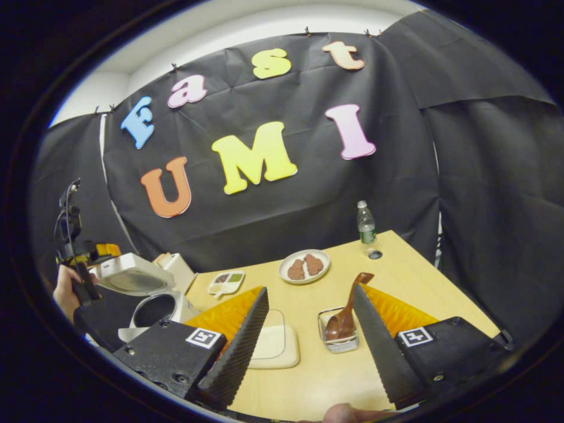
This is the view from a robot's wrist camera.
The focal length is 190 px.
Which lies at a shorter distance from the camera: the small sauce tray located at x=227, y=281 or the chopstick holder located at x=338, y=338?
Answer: the chopstick holder
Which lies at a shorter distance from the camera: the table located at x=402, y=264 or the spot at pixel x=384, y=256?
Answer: the table located at x=402, y=264
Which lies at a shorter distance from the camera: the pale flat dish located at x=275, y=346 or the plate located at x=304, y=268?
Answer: the pale flat dish
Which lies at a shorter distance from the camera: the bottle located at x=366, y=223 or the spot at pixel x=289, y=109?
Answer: the bottle located at x=366, y=223
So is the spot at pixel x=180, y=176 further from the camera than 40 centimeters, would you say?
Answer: yep
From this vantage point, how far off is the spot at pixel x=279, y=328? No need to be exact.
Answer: 42 centimeters
